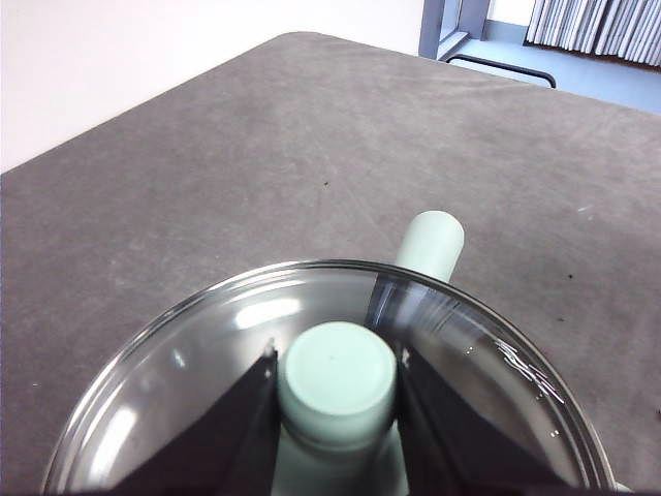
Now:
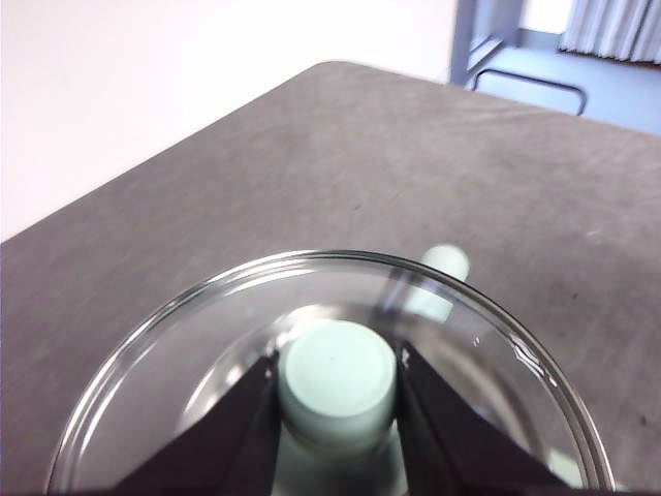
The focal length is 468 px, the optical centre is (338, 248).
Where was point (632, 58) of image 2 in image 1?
[596, 51]
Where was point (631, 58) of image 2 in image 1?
[595, 51]
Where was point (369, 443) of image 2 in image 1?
moved
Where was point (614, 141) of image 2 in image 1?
[598, 115]
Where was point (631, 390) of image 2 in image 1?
[641, 380]
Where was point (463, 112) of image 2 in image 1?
[439, 85]
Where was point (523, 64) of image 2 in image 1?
[491, 53]
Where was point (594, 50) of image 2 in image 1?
[559, 43]
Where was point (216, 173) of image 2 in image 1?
[164, 146]
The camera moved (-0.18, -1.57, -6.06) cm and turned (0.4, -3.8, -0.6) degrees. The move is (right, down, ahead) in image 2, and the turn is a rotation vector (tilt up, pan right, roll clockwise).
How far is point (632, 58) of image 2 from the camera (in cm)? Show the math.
Same point in image 1: (596, 51)
Lens distortion: small
Corrected for the turn = (596, 51) rotated by (-0.4, 3.8, 0.6) degrees = (639, 50)
Parallax in y = 50 − 58 = -8 px, too small to triangulate
Depth by eye ≈ 265.1 cm
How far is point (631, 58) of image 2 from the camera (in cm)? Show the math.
Same point in image 1: (595, 51)
Lens distortion: small
Corrected for the turn = (595, 51) rotated by (-0.4, 3.8, 0.6) degrees = (638, 50)
Parallax in y = 50 − 58 = -8 px, too small to triangulate
Depth by eye ≈ 265.4 cm
